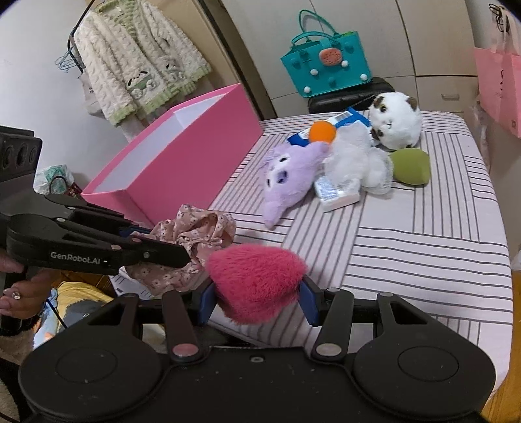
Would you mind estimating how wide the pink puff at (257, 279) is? 5.7 cm
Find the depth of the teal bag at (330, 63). 66.7 cm
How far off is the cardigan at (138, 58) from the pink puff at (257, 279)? 107.7 cm
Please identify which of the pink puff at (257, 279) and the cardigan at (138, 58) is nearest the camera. The pink puff
